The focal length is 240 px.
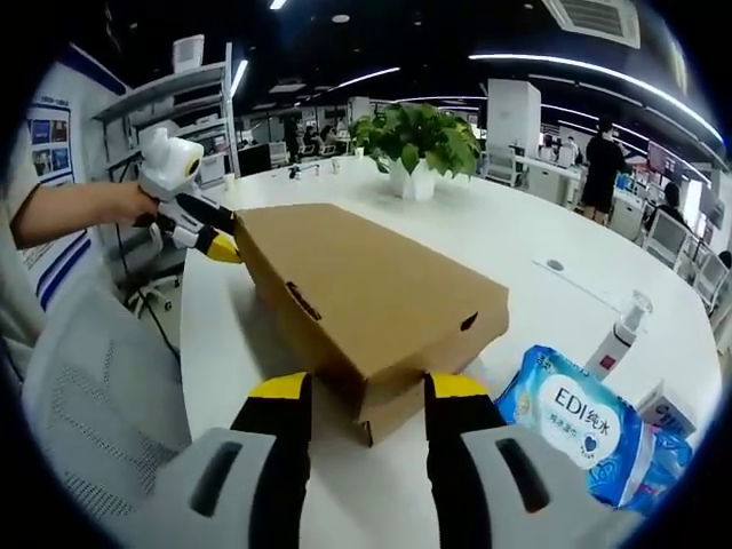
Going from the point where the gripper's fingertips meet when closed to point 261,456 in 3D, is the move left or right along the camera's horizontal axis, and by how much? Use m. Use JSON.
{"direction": "left", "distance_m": 0.041}

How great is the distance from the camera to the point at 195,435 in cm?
14.3

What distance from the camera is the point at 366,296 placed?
0.145 meters

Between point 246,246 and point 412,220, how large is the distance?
0.404m

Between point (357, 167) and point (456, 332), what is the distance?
1.241 meters

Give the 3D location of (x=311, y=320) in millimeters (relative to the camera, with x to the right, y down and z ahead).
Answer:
(-30, 27, 126)

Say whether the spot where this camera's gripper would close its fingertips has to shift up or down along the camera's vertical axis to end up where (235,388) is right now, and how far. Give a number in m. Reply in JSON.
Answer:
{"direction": "down", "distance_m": 0.065}

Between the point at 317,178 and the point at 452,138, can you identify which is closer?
the point at 452,138

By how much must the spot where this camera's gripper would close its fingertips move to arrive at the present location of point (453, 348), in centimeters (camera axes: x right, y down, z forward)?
(4.1, -0.8, 0.6)

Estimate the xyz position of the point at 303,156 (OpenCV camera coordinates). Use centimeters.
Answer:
(-163.8, -294.8, 558.4)

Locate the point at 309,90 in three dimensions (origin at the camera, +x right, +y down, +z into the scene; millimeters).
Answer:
(-1529, -4753, 4959)

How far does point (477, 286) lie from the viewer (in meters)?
0.166

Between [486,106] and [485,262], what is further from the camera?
[486,106]

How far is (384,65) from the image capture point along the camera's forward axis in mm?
3816

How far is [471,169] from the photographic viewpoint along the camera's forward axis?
0.573 metres

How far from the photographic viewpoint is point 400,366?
10.6cm

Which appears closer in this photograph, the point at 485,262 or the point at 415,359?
the point at 415,359

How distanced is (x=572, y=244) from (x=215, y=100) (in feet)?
12.675

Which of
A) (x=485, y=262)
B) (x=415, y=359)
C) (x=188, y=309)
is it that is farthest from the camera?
(x=485, y=262)

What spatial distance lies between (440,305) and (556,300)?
285mm

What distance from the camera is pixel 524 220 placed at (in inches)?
21.90

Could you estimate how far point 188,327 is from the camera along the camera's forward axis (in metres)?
0.265

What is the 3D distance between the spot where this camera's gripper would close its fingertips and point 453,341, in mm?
41

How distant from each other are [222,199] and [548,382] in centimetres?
114.7

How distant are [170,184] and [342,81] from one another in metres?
6.481

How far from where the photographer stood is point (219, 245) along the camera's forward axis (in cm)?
24.4

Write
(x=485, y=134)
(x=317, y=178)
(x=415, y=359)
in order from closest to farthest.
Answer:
(x=415, y=359) → (x=317, y=178) → (x=485, y=134)
